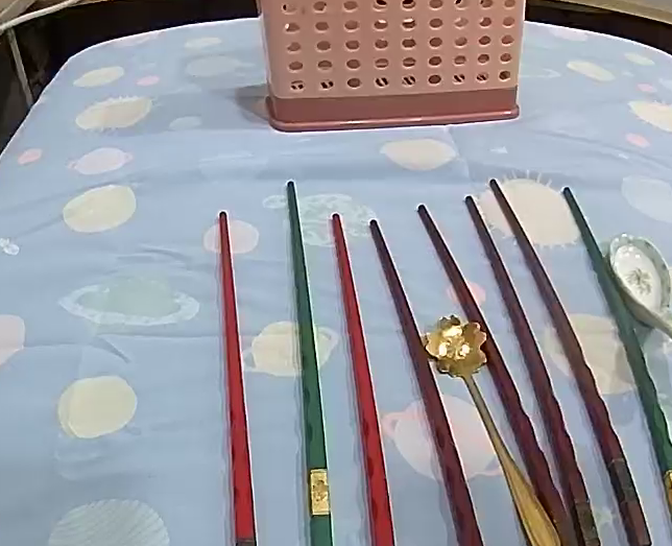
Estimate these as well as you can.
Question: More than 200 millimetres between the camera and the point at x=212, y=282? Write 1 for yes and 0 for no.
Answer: 1

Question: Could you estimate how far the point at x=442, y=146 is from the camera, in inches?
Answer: It's about 16.6 inches away.

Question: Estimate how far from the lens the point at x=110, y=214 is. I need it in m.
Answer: Roughly 0.367 metres.

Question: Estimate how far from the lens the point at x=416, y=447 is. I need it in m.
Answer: 0.249 metres, roughly.

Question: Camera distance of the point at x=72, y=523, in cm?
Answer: Maybe 21.5 centimetres.

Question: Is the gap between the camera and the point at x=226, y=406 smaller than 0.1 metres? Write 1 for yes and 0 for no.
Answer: 0

